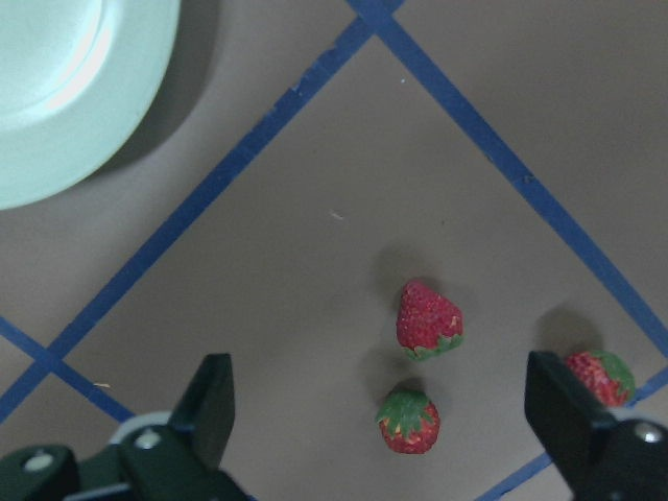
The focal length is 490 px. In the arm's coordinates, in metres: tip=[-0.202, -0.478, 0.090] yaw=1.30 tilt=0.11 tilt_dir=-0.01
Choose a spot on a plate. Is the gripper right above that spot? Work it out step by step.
Plate: at (85, 62)
Going straight down, the gripper lands at: (364, 275)
Gap right in the image ≈ -0.114 m
Gap up in the image ≈ 0.100 m
Image right, in the arm's axes = (cos(yaw), sin(yaw)) = (cos(1.30), sin(1.30)) = (0.267, 0.964)
Image up, in the arm's axes = (-sin(yaw), cos(yaw)) = (-0.964, 0.267)
Move = gap right × image right + gap up × image up = -0.114 × (0.267, 0.964) + 0.100 × (-0.964, 0.267) = (-0.127, -0.083) m
Target = tip + move = (-0.202, -0.478) + (-0.127, -0.083) = (-0.329, -0.561) m
Distance to move = √((-0.127)² + (-0.083)²) = 0.152 m
Lined up (within 0.02 m)? 0.152 ≥ 0.02, so no
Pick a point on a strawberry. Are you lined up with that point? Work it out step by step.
Strawberry: at (430, 328)
Going straight down, the gripper lands at: (364, 275)
Gap right in the image ≈ 0.028 m
Gap up in the image ≈ -0.016 m
Image right, in the arm's axes = (cos(yaw), sin(yaw)) = (cos(1.30), sin(1.30)) = (0.267, 0.964)
Image up, in the arm's axes = (-sin(yaw), cos(yaw)) = (-0.964, 0.267)
Move = gap right × image right + gap up × image up = 0.028 × (0.267, 0.964) + (-0.016) × (-0.964, 0.267) = (0.023, 0.023) m
Target = tip + move = (-0.202, -0.478) + (0.023, 0.023) = (-0.179, -0.455) m
Distance to move = √(0.023² + 0.023²) = 0.033 m
Lined up (within 0.02 m)? 0.033 ≥ 0.02, so no
